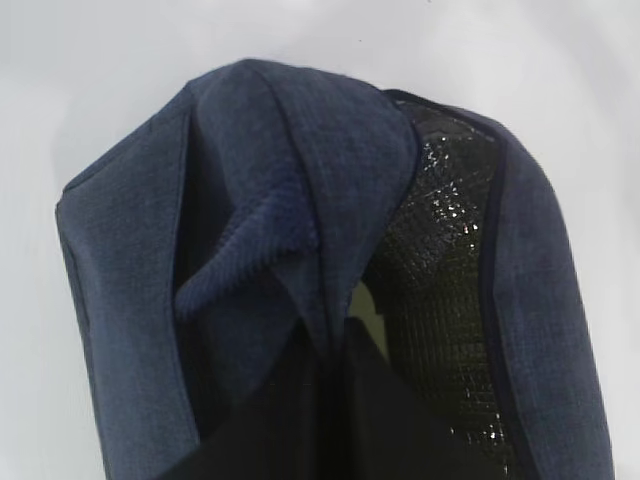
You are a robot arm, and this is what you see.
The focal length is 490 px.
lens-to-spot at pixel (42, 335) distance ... 7.9 inches
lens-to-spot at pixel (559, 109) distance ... 12.3 inches
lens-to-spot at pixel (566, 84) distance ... 12.5 inches
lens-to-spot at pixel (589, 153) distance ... 12.3 inches
